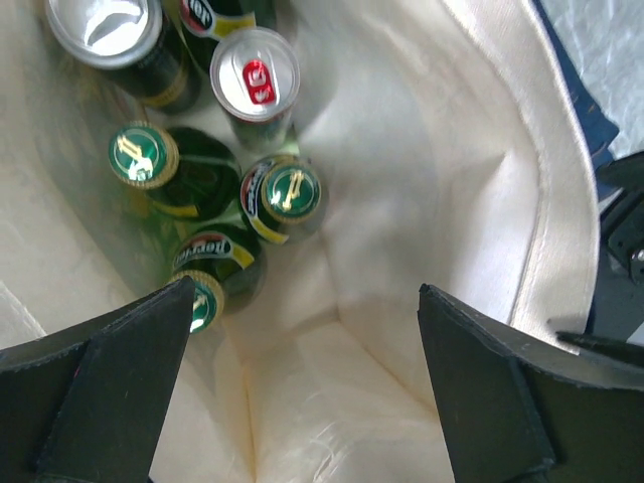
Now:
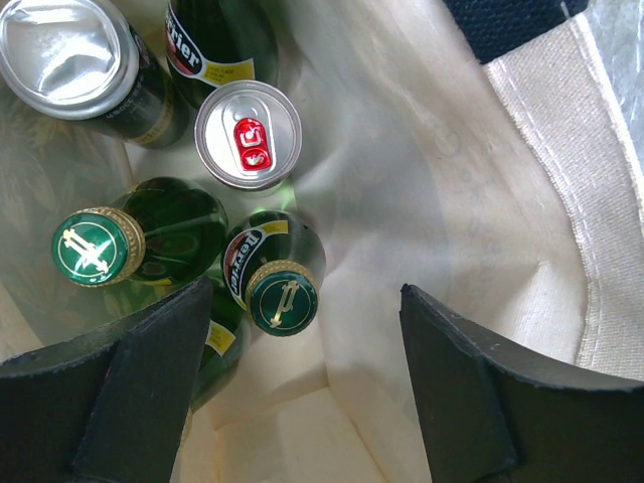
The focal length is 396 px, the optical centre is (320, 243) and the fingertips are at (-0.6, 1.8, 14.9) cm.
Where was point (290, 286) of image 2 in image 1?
[296, 176]
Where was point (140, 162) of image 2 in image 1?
[161, 123]
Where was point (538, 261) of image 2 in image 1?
[504, 151]
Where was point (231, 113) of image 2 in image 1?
[240, 56]
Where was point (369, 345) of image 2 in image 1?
[374, 271]
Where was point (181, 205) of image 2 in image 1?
[202, 145]
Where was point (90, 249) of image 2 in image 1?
[138, 152]
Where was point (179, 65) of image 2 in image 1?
[193, 25]
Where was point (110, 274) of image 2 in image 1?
[154, 172]
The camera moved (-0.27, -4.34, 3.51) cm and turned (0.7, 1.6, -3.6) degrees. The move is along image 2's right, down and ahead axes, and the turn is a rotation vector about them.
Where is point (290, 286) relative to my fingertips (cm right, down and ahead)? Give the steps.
In image 1: (296, 176)
Lens distortion: small
With the camera's turn undone = (296, 176) rotated by (-0.7, -1.6, 3.6) degrees = (289, 179)
Parallax in y = 179 - 286 = -107 px
Pixels from centre = 179 - 243 = -64 px
Depth = (focal length * move down - pixels from centre * move ahead) / parallax = (396 * (-4.34) - (-64) * 3.51) / (-107) = (-1718.64 - (-224.64)) / (-107) = -1494 / (-107) = 14.0 cm
Right of the camera = (x - centre x) * depth / focal length = (290 - 320) * 14.0 / 396 = -1.1 cm
Down from the camera = (y - centre y) * depth / focal length = (286 - 243) * 14.0 / 396 = 1.5 cm
Offset = (right, down, depth) - fingertips = (-1.1, 1.5, 14.0) - (-0.6, 1.8, 14.9) = (-0.5, -0.3, -0.9) cm
If I closed now, would that point be between the fingertips? yes
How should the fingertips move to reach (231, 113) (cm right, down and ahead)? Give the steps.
In image 1: (240, 56)
Lens distortion: small
With the camera's turn undone = (240, 56) rotated by (-0.7, -1.6, 3.6) degrees = (241, 56)
Parallax in y = 56 - 113 = -57 px
Pixels from centre = 56 - 243 = -187 px
Depth = (focal length * move down - pixels from centre * move ahead) / parallax = (396 * (-4.34) - (-187) * 3.51) / (-57) = (-1718.64 - (-656.37)) / (-57) = -1062.27 / (-57) = 18.6 cm
Right of the camera = (x - centre x) * depth / focal length = (231 - 320) * 18.6 / 396 = -4.2 cm
Down from the camera = (y - centre y) * depth / focal length = (113 - 243) * 18.6 / 396 = -6.1 cm
Offset = (right, down, depth) - fingertips = (-4.2, -6.1, 18.6) - (-0.6, 1.8, 14.9) = (-3.6, -7.9, 3.7) cm
If I closed now, would that point be between the fingertips? no
